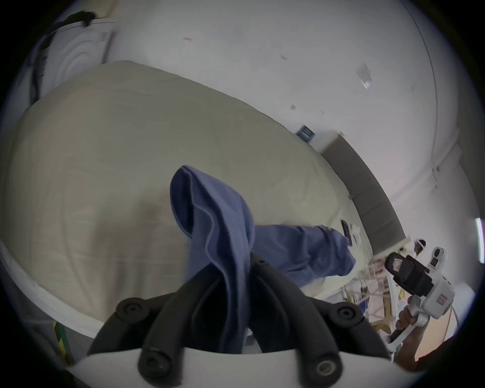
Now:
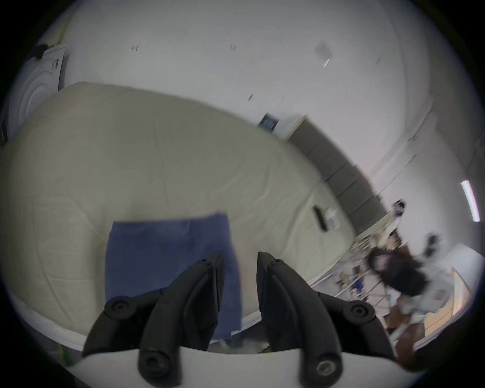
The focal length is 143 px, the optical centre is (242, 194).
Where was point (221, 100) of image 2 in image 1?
[263, 105]
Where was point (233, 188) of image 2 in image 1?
[281, 191]
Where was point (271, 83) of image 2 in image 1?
[312, 96]
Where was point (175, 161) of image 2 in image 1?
[232, 155]
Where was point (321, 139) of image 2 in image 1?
[353, 157]
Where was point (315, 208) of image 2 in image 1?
[342, 222]
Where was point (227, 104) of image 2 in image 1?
[268, 110]
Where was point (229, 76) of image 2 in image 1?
[275, 83]
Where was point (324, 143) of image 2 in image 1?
[355, 161]
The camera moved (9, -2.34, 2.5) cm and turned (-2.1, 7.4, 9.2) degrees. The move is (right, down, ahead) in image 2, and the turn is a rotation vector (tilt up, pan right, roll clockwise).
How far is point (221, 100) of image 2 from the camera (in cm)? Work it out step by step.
Same point in image 1: (263, 105)
Lens distortion: too large to triangulate
Estimated depth ~ 96.0 cm
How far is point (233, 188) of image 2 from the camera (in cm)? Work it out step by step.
Same point in image 1: (281, 191)
Lens distortion: small
Without the rotation = (281, 191) rotated by (2.1, -7.4, -9.2) degrees = (261, 181)
Disparity in x = 261 - 233 = 28 px
Pixels from centre = 261 - 242 = 19 px
Depth = (focal length * move right - pixels from centre * move ahead) / disparity = (143 * 9 - 19 * 2.5) / 28 = (1287 - 47.5) / 28 = 1239.5 / 28 = 44.3 cm
